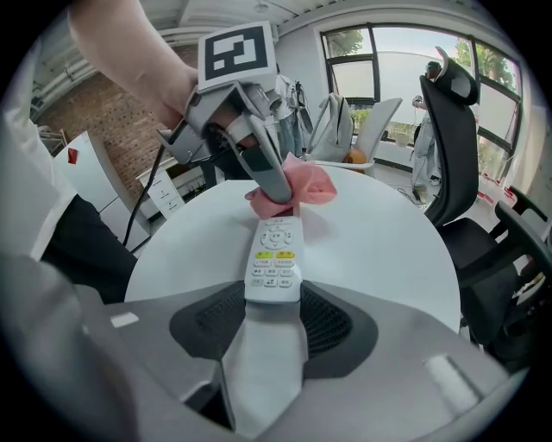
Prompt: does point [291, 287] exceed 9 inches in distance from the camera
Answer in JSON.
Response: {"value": false}

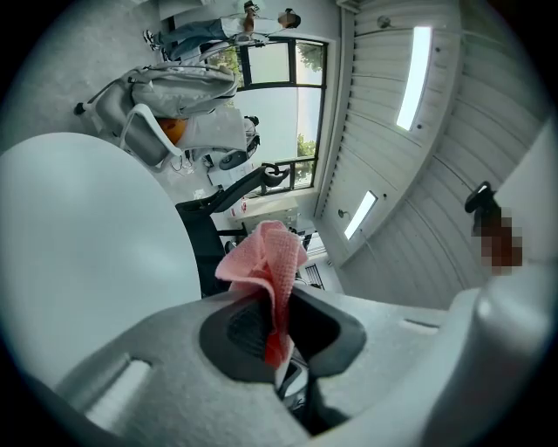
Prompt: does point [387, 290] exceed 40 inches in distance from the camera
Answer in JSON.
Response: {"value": true}

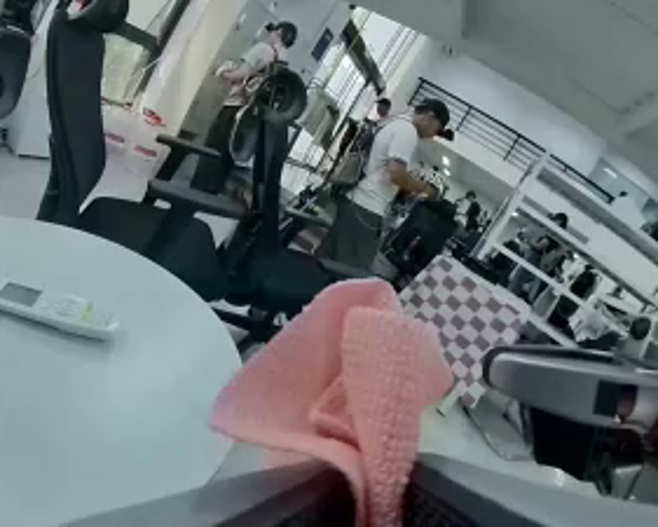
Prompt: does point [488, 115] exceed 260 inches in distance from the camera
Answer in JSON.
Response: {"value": false}

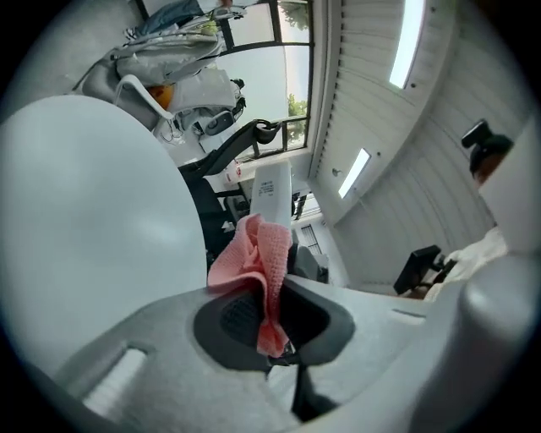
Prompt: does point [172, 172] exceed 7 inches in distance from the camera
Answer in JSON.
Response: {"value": true}

